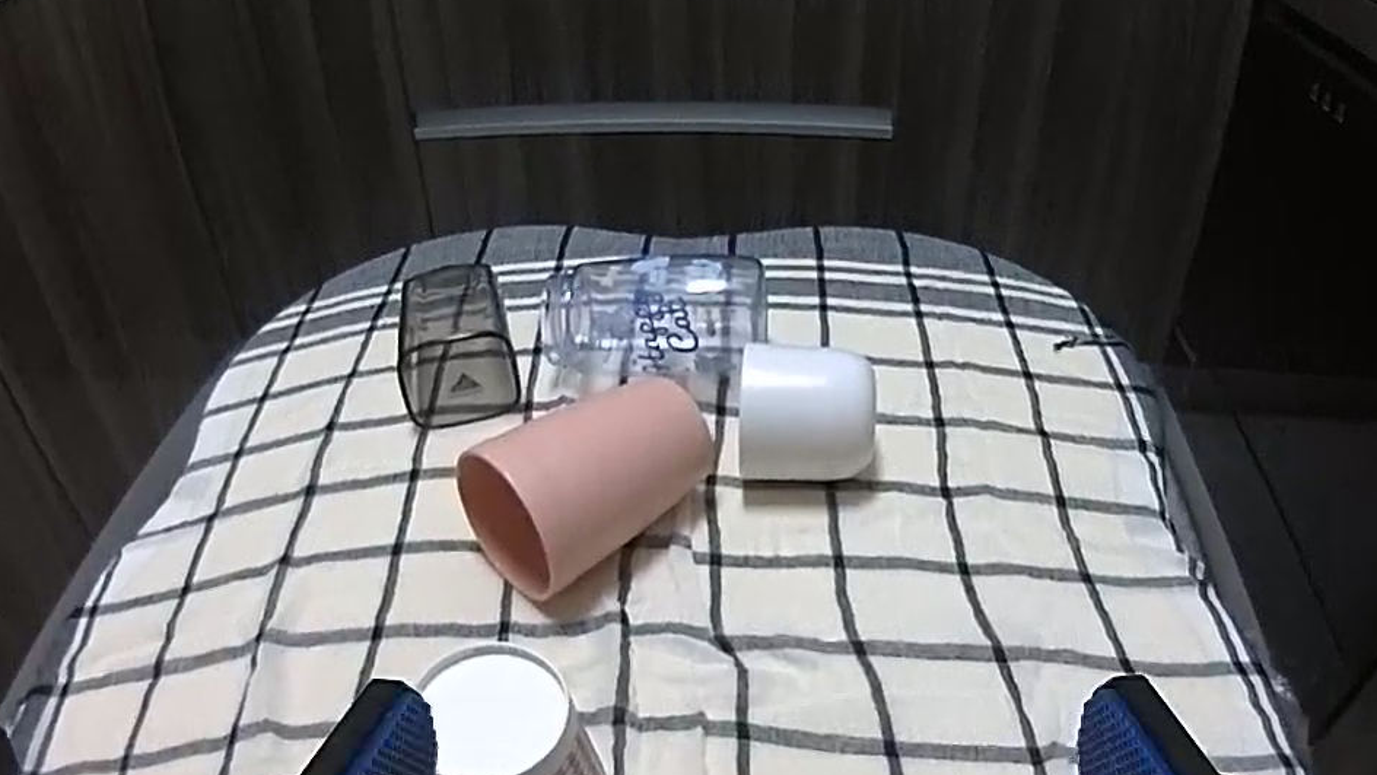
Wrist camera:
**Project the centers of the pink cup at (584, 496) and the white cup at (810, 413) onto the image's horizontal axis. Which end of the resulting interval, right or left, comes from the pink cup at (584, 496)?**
left

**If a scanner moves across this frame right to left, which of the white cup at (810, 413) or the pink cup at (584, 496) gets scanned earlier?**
the white cup

